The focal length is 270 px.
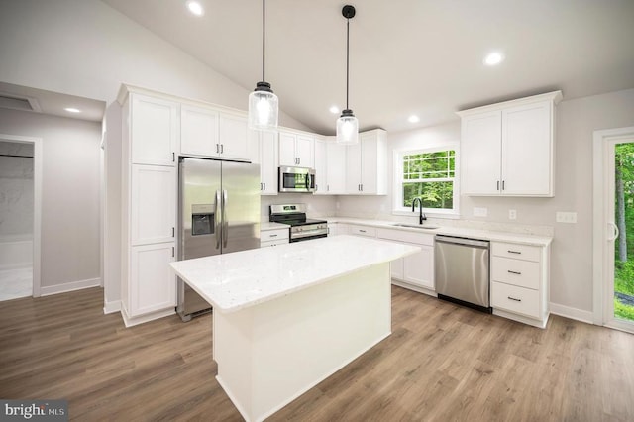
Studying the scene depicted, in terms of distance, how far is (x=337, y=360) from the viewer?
213cm

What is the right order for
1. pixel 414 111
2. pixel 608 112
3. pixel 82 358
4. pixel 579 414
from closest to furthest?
pixel 579 414 < pixel 82 358 < pixel 608 112 < pixel 414 111

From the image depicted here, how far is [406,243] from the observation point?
3906mm

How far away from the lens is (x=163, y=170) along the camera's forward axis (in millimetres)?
3012

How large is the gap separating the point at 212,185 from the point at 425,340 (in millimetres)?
2829

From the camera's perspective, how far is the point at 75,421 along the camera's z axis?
165 centimetres

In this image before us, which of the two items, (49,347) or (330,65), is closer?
(49,347)

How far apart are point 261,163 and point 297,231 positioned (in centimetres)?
117

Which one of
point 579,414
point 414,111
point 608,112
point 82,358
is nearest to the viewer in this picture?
point 579,414

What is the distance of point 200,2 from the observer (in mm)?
2863

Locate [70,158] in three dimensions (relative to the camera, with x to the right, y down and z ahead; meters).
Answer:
(-3.61, -0.76, 3.91)

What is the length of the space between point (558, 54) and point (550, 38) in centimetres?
26

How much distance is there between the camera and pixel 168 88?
3588 millimetres

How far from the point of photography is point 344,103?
4160 millimetres

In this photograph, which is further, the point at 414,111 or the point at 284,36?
the point at 414,111

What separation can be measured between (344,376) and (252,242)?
2013 millimetres

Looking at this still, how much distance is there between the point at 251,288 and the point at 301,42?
9.73 feet

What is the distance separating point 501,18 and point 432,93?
116 cm

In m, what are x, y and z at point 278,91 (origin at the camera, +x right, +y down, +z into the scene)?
(-0.61, -1.91, 4.27)

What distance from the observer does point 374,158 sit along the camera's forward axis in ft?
15.2

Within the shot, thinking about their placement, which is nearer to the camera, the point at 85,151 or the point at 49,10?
the point at 49,10

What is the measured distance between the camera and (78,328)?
282 cm

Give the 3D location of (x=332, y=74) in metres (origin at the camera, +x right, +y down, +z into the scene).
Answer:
(0.21, -1.82, 3.57)
